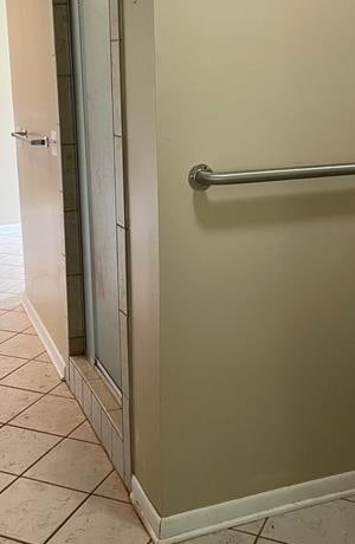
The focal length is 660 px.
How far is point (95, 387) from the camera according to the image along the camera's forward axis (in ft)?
8.79

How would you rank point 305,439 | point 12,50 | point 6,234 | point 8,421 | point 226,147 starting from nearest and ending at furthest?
point 226,147 → point 305,439 → point 8,421 → point 12,50 → point 6,234

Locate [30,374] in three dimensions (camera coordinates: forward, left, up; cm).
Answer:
(319, 70, -48)

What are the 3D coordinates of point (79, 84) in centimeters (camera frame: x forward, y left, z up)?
(264, 40, 77)

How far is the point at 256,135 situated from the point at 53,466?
141cm

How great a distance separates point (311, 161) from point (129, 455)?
111cm

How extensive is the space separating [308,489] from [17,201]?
460 centimetres

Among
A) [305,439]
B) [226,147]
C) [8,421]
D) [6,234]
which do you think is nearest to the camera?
[226,147]

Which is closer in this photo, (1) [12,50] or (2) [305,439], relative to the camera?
(2) [305,439]

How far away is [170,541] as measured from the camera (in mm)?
2014

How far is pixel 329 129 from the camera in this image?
6.23 feet

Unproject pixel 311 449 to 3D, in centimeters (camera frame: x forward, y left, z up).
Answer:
(216, -42, -56)

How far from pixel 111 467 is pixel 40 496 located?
27 centimetres

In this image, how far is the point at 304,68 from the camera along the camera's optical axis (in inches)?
71.7

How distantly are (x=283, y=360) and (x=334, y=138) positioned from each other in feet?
2.23

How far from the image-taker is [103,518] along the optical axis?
214cm

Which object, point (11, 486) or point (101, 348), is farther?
point (101, 348)

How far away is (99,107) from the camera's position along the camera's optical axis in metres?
2.44

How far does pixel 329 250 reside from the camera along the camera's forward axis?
200cm

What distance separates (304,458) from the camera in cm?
216

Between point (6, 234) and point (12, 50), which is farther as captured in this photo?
point (6, 234)

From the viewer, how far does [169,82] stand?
1679 mm

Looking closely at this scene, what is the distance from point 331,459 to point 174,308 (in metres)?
0.80
